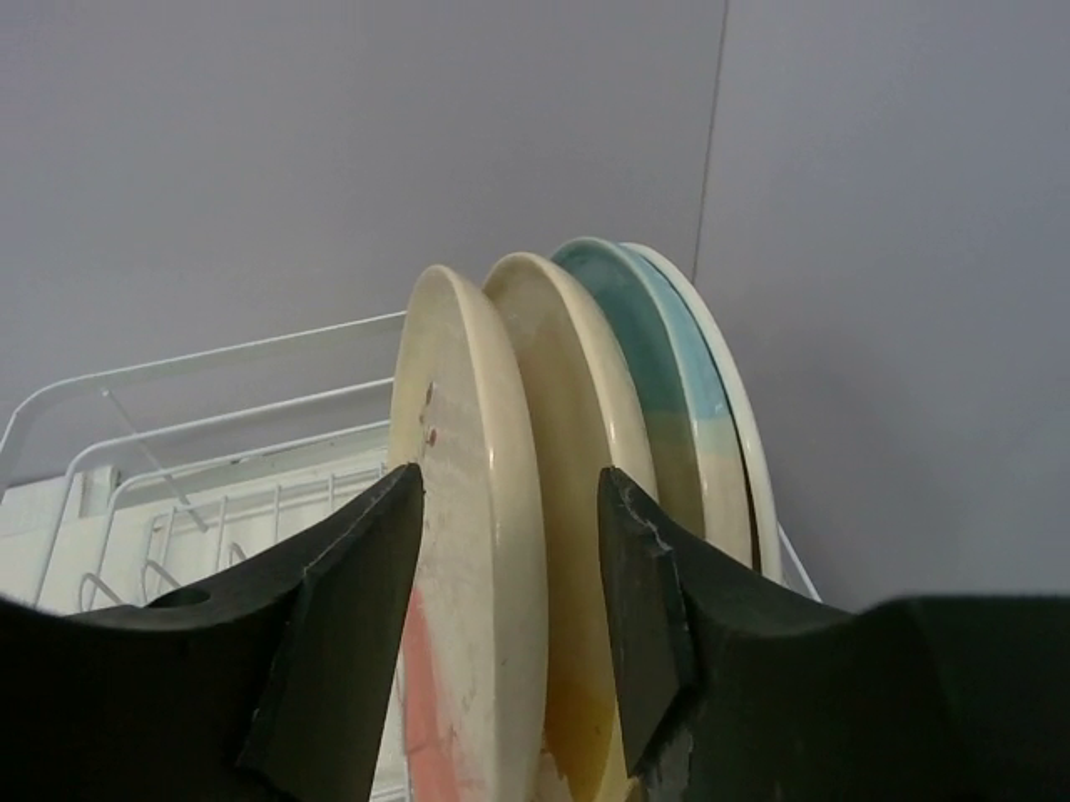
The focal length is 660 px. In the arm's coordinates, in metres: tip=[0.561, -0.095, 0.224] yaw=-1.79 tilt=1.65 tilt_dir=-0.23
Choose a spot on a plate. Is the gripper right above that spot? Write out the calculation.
Plate: pixel (585, 410)
Where the gripper would land: (511, 499)
Offset right in the image ≈ 0.019 m
Offset up in the image ≈ 0.031 m
Image right, in the arm's axes = (cos(yaw), sin(yaw)) = (cos(-1.79), sin(-1.79)) = (-0.217, -0.976)
Image up, in the arm's axes = (-sin(yaw), cos(yaw)) = (0.976, -0.217)
Move = offset right × image right + offset up × image up = 0.019 × (-0.217, -0.976) + 0.031 × (0.976, -0.217) = (0.026, -0.025) m
Target = tip + move = (0.561, -0.095) + (0.026, -0.025) = (0.587, -0.120) m
Distance to move = √(0.026² + (-0.025)²) = 0.036 m
Lined up (within 0.02 m)? 0.036 ≥ 0.02, so no
